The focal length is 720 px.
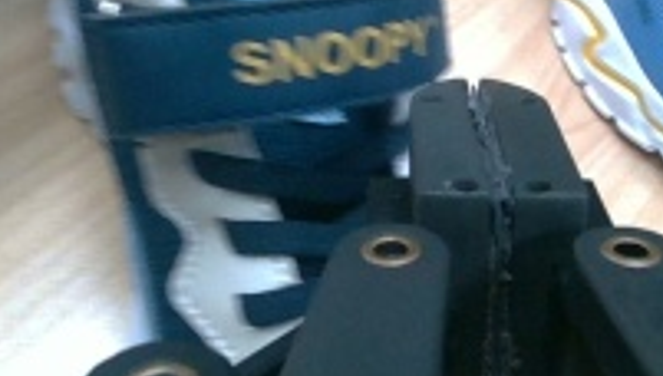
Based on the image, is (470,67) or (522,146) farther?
(470,67)

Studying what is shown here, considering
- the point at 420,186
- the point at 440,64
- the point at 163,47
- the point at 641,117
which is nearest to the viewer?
the point at 420,186

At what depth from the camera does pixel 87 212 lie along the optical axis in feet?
0.67

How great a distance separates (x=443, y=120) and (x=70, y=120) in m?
0.15

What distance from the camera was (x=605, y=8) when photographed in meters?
0.25

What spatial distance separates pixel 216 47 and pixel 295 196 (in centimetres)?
3.2

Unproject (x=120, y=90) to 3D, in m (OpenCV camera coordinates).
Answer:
(-0.035, -0.016, 0.124)

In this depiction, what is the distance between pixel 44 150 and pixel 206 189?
0.311 feet

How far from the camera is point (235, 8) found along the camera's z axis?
0.12m

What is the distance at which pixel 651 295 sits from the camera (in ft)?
0.21

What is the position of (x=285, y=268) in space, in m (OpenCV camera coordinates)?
(-0.008, 0.015, 0.134)

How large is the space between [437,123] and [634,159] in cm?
17.7

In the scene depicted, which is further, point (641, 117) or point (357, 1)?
point (641, 117)

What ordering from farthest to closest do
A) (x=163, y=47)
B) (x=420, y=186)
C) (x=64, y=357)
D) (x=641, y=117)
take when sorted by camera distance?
(x=641, y=117), (x=64, y=357), (x=163, y=47), (x=420, y=186)

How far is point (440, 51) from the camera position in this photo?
143 millimetres

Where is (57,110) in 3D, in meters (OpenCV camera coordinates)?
(-0.079, -0.023, 0.220)

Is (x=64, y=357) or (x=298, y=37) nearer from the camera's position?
(x=298, y=37)

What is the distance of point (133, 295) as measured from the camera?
193mm

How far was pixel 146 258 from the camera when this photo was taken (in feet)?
0.48

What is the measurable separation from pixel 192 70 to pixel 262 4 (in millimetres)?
16

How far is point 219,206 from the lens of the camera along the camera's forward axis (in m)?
0.14

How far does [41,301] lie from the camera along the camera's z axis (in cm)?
18.8

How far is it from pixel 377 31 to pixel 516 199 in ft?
0.19
